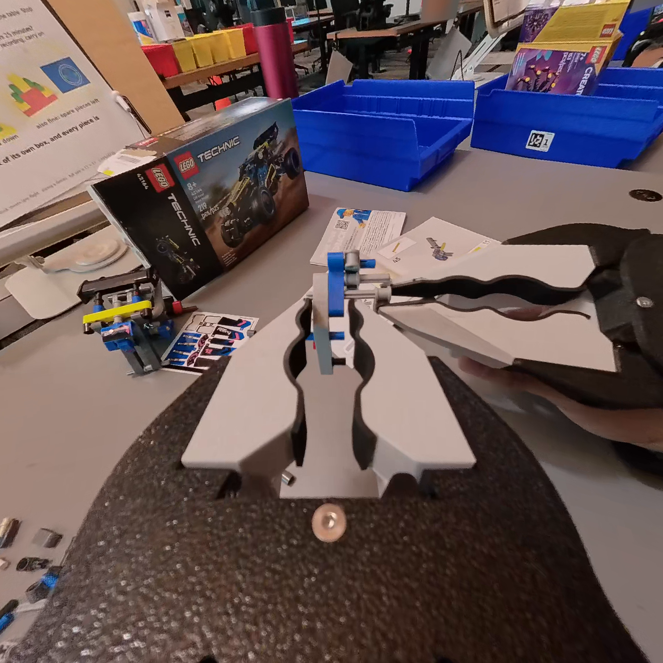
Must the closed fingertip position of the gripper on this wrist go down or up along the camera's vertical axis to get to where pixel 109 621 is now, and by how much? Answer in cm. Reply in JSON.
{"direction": "down", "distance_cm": 5.5}

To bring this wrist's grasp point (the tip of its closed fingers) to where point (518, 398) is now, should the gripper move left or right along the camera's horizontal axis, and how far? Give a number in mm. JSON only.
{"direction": "right", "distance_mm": 150}

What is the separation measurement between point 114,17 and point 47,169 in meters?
0.19

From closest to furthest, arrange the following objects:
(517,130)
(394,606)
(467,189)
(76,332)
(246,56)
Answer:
1. (394,606)
2. (76,332)
3. (467,189)
4. (517,130)
5. (246,56)

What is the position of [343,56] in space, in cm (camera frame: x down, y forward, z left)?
(-261.2, 264.5, -11.0)

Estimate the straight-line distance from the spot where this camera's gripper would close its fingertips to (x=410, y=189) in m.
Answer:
0.40

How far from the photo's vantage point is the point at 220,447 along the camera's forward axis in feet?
0.22

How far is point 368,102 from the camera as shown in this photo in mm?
581

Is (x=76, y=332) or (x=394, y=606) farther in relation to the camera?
(x=76, y=332)

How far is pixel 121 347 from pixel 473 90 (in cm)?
64.4

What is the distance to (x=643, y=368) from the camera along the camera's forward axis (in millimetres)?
117

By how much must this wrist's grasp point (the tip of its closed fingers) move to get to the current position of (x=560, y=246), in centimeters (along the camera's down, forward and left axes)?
(-2.8, -1.3, -11.5)

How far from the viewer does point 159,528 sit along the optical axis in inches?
2.06

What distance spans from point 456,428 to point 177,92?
204.5cm

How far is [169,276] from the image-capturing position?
1.033 feet

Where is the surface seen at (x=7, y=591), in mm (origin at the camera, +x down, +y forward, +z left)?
(167, 178, 208)

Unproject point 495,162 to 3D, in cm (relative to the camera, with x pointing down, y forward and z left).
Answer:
(-30.1, 49.5, -29.2)

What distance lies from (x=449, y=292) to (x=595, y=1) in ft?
2.06

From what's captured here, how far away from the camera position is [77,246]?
44.6 cm

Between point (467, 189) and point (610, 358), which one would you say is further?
point (467, 189)

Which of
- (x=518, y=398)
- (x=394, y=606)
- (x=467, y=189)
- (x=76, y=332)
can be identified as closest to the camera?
(x=394, y=606)

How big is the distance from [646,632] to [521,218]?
40.1 cm

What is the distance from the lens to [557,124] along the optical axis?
19.42 inches

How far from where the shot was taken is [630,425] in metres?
0.14

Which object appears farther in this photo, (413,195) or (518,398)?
(413,195)

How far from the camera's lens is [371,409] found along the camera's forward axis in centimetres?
7.7

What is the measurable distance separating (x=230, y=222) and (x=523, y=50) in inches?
24.05
